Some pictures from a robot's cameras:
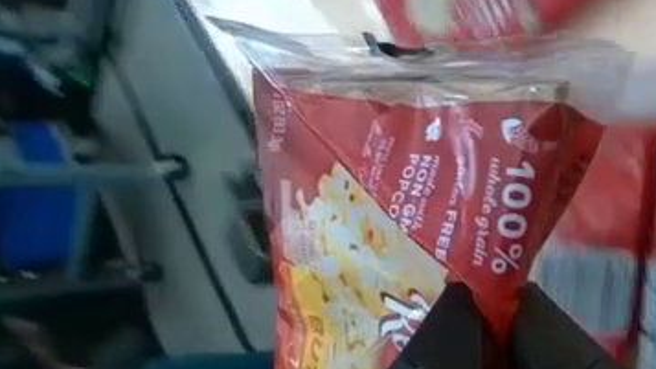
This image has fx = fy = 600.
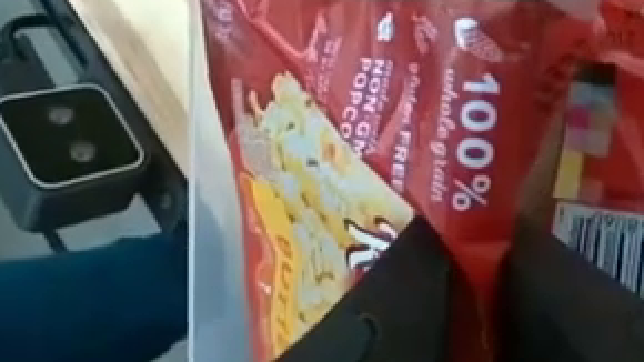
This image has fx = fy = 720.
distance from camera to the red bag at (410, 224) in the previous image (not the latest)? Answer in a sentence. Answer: It's roughly 11.7 cm from the lens.
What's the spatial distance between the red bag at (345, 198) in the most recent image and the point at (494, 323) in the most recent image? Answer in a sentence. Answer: That's roughly 3.1 cm.
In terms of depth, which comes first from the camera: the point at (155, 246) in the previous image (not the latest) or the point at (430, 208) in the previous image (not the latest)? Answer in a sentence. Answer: The point at (430, 208) in the previous image (not the latest) is in front.
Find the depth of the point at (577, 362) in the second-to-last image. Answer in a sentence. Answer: It's about 6.9 cm away.
